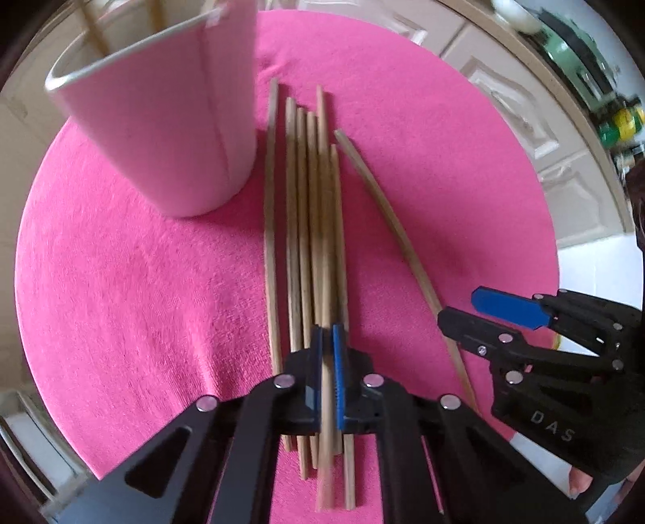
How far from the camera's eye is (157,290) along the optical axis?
9.8 cm

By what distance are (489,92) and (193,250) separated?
0.559 meters

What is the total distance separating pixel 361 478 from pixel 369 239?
135 mm

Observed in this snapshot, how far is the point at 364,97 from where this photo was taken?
0.139 m

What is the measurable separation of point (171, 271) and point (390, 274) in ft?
0.351

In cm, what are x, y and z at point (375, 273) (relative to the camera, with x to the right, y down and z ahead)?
(2.5, 0.1, 12.1)

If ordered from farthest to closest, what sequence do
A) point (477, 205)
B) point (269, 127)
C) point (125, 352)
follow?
1. point (477, 205)
2. point (269, 127)
3. point (125, 352)

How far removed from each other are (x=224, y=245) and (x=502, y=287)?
0.576ft

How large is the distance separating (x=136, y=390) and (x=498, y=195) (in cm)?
26.8

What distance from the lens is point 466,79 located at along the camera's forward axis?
182mm

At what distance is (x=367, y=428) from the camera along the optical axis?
0.066 meters

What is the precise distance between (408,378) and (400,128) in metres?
0.153

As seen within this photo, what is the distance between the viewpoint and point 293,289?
113 mm

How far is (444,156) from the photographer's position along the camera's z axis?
0.478 ft

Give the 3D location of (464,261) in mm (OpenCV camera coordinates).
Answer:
(86, -5, 135)

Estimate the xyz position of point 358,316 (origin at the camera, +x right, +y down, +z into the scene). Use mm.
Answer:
(16, 22, 116)

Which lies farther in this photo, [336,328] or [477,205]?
[477,205]

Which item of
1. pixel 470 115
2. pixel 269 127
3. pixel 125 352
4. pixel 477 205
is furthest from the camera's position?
pixel 470 115

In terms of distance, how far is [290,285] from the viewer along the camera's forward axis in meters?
0.113

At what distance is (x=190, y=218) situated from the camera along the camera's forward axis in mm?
106

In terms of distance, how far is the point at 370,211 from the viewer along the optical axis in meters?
0.126

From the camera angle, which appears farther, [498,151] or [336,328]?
[498,151]
